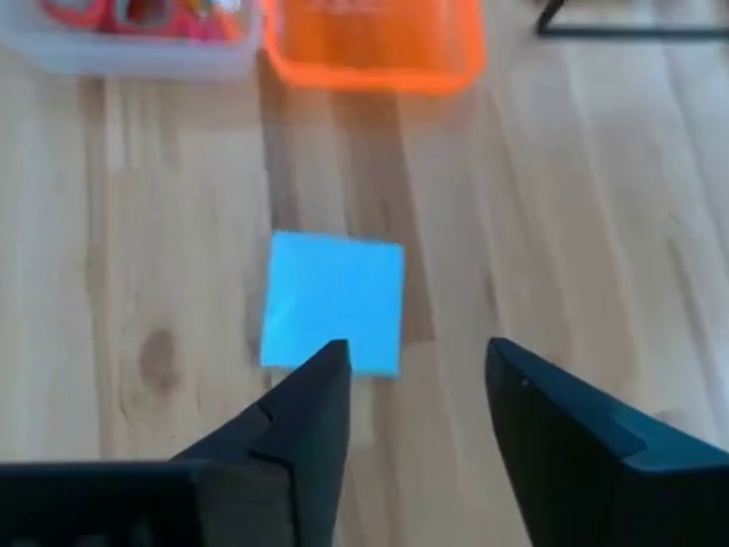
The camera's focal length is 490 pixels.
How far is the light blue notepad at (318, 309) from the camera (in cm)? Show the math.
Physical span ~ 7.8 cm
Edges: (264, 305), (402, 316)
Apparent span = sqrt((402 - 264)**2 + (316 - 305)**2) = 138 px
Distance from the camera = focal length * physical span / apparent span = 490 * 7.8 / 138 = 27.7 cm
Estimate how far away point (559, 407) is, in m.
0.072
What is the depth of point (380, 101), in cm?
31.7
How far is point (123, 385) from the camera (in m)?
0.252
